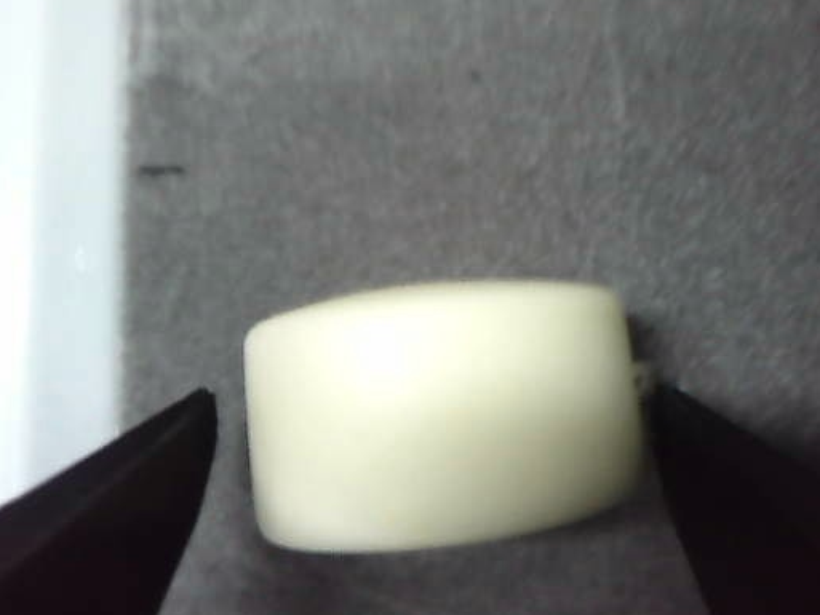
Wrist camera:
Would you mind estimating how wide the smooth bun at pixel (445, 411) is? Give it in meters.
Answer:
0.034
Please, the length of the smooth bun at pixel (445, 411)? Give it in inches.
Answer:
2.3
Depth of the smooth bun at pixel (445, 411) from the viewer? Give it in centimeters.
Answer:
9.4
